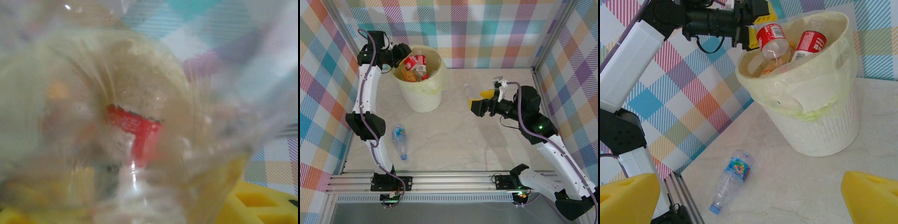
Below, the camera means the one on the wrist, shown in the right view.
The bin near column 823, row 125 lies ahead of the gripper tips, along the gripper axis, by 29.0 cm.
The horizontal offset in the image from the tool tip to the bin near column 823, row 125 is 17.1 cm to the right.
